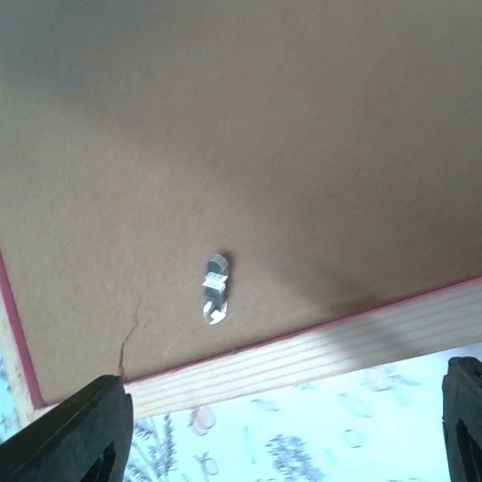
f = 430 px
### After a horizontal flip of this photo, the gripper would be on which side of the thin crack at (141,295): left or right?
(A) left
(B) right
A

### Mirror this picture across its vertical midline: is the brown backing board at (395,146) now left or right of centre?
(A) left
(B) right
A

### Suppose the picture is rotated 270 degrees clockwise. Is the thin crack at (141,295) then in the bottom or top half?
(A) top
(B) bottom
B

